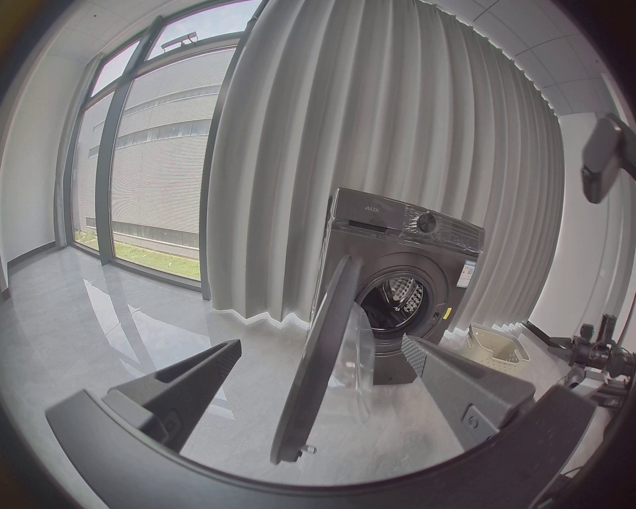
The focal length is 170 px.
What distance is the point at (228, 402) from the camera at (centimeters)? Roughly 52.0 cm.
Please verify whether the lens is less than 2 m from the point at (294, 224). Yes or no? Yes.
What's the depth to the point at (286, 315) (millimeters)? Roughly 1077 mm.
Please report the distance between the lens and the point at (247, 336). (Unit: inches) Roughly 36.2 in.
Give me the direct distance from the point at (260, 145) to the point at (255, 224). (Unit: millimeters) Roughly 408 mm.
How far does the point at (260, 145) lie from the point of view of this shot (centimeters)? Roughly 74.5 cm.
